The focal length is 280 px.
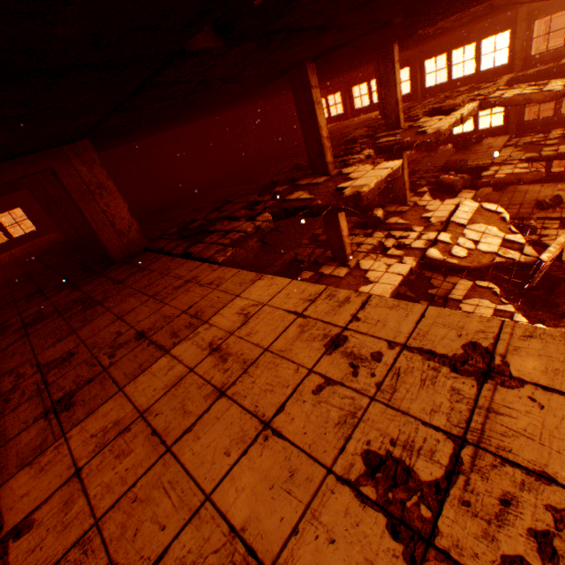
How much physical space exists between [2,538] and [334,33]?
725 centimetres

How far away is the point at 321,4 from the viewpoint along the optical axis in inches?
121

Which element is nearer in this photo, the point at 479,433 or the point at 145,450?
the point at 479,433

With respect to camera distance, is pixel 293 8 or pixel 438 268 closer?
pixel 293 8

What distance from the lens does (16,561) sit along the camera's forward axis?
5.90 ft

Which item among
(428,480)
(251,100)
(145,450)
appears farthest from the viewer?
(251,100)

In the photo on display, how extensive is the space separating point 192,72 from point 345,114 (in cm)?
2096

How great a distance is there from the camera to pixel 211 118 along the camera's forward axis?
1319 cm

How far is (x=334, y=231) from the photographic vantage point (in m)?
9.17

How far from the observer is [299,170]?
400 inches

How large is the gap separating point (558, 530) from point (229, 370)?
2235 millimetres

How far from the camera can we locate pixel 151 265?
6.10 meters

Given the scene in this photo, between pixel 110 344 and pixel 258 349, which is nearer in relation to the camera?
pixel 258 349

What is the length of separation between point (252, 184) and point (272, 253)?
301 centimetres

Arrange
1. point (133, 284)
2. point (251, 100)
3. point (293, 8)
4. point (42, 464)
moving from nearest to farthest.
1. point (42, 464)
2. point (293, 8)
3. point (133, 284)
4. point (251, 100)

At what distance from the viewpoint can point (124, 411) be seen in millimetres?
2629

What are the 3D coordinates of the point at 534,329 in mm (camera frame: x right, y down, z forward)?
(1838, 344, 2061)

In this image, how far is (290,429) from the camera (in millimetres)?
1985

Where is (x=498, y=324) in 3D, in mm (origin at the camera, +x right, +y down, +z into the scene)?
(1676, 326, 2193)

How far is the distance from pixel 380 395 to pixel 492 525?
0.81 m

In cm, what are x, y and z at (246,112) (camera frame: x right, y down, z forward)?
(-188, -892, 1484)

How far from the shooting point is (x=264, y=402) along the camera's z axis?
225 cm

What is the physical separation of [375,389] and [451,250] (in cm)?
823
